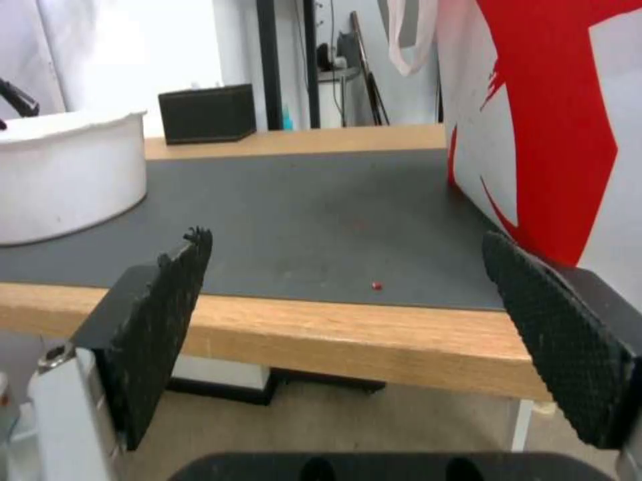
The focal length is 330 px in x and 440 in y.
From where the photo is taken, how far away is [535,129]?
20.0cm

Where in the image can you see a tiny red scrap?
(378, 286)

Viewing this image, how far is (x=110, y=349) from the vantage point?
73 mm

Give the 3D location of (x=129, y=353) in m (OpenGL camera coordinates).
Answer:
(-0.046, -0.021, -0.077)

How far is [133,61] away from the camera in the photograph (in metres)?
0.916

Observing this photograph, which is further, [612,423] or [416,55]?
[416,55]

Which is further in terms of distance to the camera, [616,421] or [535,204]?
[535,204]

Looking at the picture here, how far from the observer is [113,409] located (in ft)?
0.247

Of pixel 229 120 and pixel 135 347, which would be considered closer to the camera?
pixel 135 347

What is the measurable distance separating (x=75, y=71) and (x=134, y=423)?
1193 millimetres

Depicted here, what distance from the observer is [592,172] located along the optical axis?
175mm

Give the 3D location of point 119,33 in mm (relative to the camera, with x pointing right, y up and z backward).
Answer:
(-565, 428, -899)

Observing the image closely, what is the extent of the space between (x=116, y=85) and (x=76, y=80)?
0.137m

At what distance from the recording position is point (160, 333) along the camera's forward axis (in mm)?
92

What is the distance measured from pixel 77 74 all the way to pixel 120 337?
3.885 ft

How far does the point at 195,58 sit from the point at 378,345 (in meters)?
0.868

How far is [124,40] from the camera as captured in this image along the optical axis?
903 mm

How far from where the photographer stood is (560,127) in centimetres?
18.5
